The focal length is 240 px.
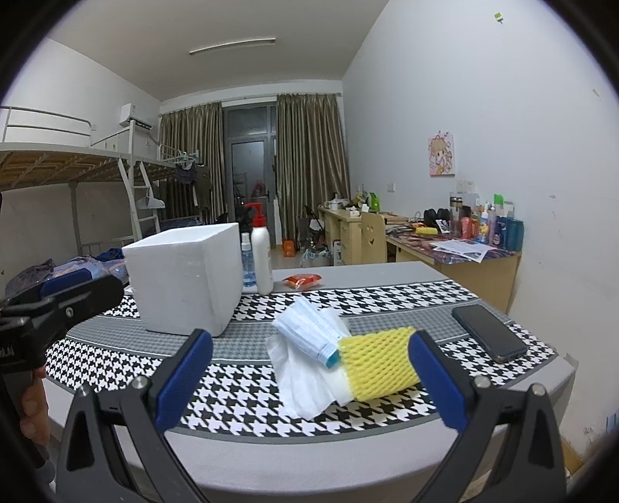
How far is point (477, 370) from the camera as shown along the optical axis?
0.236 meters

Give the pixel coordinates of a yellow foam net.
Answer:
(377,362)

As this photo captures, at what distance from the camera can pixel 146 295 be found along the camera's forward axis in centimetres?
33.2

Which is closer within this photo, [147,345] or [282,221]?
[147,345]

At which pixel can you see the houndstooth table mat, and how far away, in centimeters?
(240, 391), 24.4 centimeters

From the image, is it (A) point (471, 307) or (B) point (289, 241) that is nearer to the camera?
(A) point (471, 307)

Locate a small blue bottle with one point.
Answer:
[248,259]

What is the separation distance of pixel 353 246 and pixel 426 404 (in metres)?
1.797

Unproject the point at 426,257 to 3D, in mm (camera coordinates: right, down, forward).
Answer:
(427, -23, 792)

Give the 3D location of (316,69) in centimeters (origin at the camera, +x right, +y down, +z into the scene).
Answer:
(11.5, -321.9, 297.0)

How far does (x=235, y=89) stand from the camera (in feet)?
10.571

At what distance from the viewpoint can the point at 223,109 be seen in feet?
10.964

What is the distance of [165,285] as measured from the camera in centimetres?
32.6

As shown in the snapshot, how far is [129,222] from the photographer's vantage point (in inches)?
105.87

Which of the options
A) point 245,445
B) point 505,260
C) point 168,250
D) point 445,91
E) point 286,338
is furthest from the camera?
point 445,91

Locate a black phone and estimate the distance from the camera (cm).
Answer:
(489, 333), 28.6 cm

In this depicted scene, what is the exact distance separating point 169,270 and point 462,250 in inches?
38.28

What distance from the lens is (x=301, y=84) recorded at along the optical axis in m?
3.315

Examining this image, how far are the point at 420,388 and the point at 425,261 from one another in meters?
0.692

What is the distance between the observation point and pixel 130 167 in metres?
1.549

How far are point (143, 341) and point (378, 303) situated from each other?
1.479ft

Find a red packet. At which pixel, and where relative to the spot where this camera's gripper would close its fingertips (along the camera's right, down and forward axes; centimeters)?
(302, 281), offset (-1.8, 0.2, 40.2)

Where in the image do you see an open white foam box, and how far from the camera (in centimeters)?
[186, 279], 32.1 centimeters
